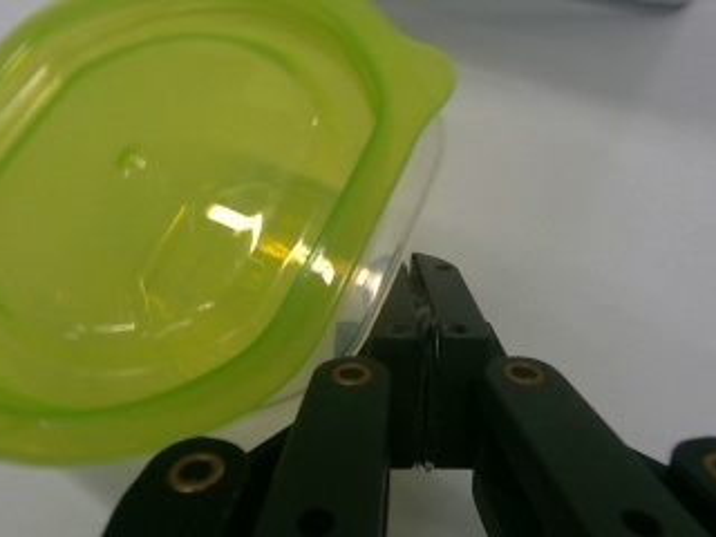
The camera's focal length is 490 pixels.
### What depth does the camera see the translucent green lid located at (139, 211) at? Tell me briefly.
The camera is 6.5 in from the translucent green lid located at (139, 211).

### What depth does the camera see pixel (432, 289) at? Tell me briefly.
The camera is 3.7 in from pixel (432, 289).

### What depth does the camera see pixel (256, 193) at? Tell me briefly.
The camera is 6.2 in from pixel (256, 193).

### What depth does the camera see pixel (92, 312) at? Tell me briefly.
The camera is 6.0 in from pixel (92, 312).

